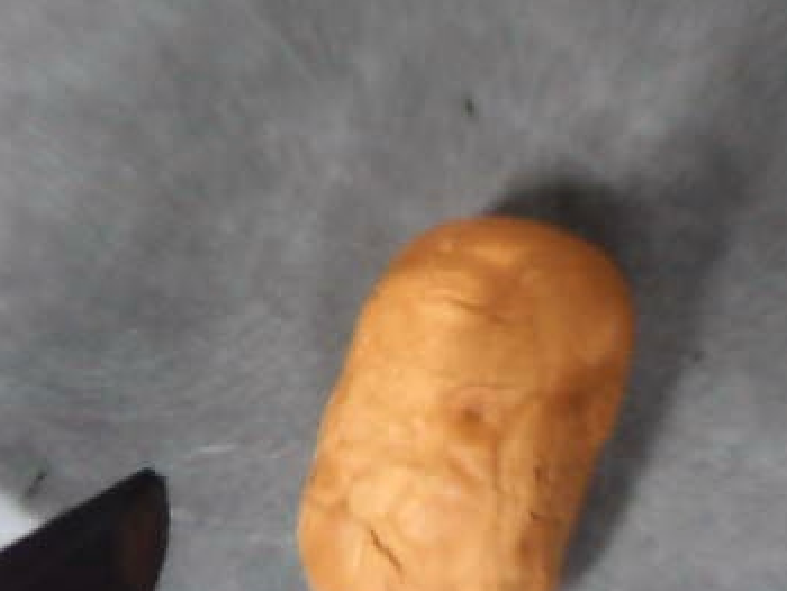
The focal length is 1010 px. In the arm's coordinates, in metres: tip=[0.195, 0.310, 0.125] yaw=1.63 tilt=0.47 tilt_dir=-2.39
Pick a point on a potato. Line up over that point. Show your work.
Potato: pixel (468, 419)
Going straight down, the gripper lands at: (652, 394)
Offset right in the picture ~ -0.023 m
Offset up in the picture ~ 0.001 m
Picture right, in the arm's axes = (cos(yaw), sin(yaw)) = (cos(1.63), sin(1.63)) = (-0.059, 0.998)
Picture up, in the arm's axes = (-sin(yaw), cos(yaw)) = (-0.998, -0.059)
Move = offset right * picture right + offset up * picture up = -0.023 * (-0.059, 0.998) + 0.001 * (-0.998, -0.059) = (0.000, -0.023) m
Goal = tip + move = (0.195, 0.310) + (0.000, -0.023) = (0.195, 0.287) m
Length of the move = sqrt(0.000**2 + (-0.023)**2) = 0.023 m
Lined up to begin with (within 0.02 m)? 0.023 >= 0.02, so no
